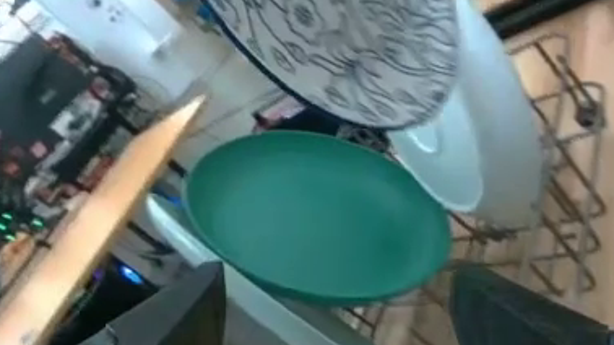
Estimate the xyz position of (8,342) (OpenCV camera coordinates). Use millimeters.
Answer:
(-1022, 582, 1740)

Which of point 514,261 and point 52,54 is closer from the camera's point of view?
point 514,261

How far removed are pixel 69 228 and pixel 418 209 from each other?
2.121 meters

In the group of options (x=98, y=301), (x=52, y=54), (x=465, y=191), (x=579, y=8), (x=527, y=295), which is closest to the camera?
(x=527, y=295)

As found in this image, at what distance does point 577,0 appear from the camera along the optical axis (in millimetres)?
674

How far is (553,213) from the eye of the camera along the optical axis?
1.579 ft

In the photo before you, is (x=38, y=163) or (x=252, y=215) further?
(x=38, y=163)

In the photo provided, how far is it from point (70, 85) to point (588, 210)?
116.59 inches

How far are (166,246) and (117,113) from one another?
0.875 meters

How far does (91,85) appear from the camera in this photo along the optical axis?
115.85 inches

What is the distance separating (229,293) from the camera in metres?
0.289

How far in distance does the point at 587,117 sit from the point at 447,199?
157mm

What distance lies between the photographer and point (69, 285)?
1705 mm

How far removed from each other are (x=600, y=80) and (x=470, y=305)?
21.92 inches

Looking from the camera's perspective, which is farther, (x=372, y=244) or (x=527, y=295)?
(x=372, y=244)

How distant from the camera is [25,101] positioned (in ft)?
9.118

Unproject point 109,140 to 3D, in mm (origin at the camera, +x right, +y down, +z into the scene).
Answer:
(-1144, -182, 3016)

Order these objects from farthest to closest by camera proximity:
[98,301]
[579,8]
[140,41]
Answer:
[140,41] > [98,301] > [579,8]

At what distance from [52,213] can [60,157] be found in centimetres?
39.3

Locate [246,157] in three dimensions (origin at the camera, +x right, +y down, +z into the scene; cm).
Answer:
(-6.2, -1.5, 53.4)

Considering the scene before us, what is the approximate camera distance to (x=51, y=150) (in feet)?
9.408

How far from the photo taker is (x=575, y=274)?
0.426 m

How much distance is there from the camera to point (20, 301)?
6.561ft
